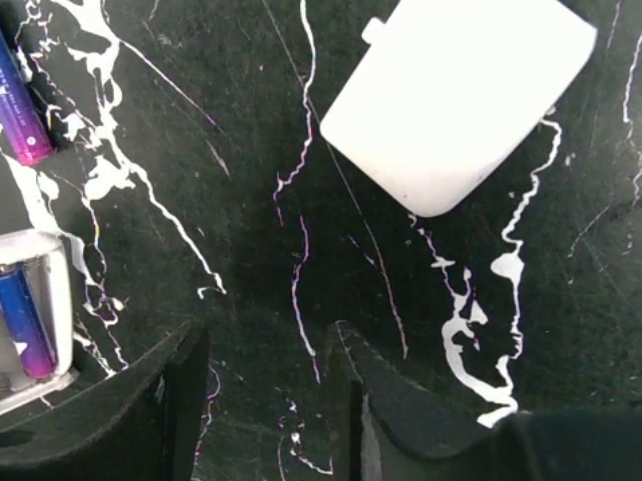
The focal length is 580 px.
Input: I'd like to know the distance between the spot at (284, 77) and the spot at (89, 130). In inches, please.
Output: Approx. 2.5 inches.
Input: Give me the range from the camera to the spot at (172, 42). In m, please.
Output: Approx. 0.140 meters.
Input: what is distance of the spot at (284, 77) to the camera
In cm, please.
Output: Approx. 13.5 centimeters.
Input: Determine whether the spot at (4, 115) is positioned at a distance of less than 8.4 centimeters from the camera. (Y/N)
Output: N.
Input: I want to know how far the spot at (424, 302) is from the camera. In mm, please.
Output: Approx. 149 millimeters.
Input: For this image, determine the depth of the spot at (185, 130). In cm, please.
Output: Approx. 15.0 centimeters.
